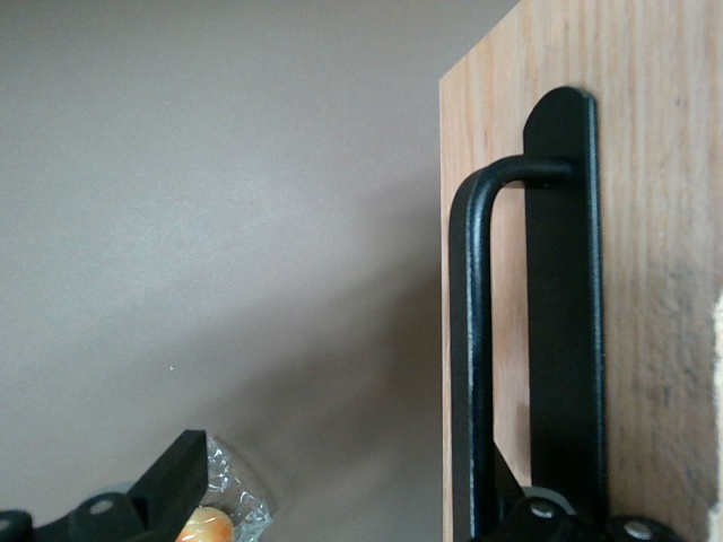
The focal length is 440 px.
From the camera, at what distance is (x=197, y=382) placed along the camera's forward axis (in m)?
0.330

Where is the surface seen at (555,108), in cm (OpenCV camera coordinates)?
(5.3, -4.7, 12.1)

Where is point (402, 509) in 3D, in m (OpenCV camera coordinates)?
(0.032, 0.197, 0.368)

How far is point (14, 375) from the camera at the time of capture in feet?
0.988

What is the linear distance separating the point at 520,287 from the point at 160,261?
0.272 metres

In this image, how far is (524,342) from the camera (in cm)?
13.6

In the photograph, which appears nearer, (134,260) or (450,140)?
(450,140)

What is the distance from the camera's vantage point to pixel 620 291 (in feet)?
0.347

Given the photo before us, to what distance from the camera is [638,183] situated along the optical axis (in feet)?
0.330

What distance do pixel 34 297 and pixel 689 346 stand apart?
366mm

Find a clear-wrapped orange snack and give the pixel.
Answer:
(215, 517)

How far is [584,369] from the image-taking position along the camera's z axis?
0.113 m

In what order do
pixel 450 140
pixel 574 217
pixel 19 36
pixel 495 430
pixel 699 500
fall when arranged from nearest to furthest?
pixel 699 500 < pixel 574 217 < pixel 495 430 < pixel 450 140 < pixel 19 36

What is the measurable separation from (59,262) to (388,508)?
316mm

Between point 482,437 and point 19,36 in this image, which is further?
point 19,36

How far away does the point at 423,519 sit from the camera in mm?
372

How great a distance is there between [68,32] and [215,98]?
105 mm

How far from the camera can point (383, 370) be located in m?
0.366
